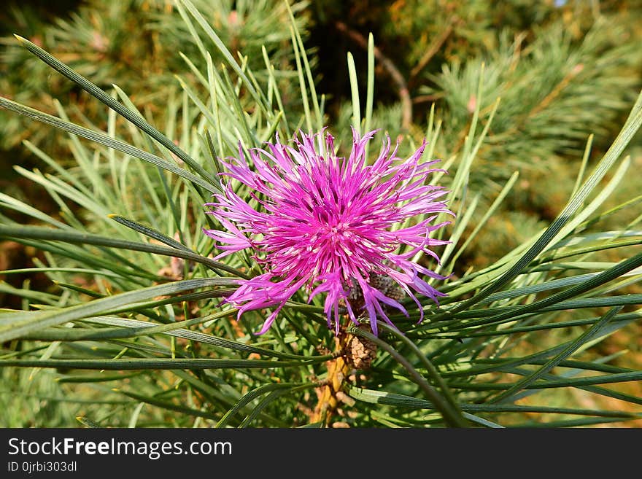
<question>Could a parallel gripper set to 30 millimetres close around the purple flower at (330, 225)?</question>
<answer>Nope</answer>
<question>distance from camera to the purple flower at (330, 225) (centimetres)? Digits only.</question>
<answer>11.0</answer>
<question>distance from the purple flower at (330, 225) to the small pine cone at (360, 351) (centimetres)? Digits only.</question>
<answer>3.0</answer>
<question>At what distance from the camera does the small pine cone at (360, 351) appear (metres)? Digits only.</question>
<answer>0.118</answer>
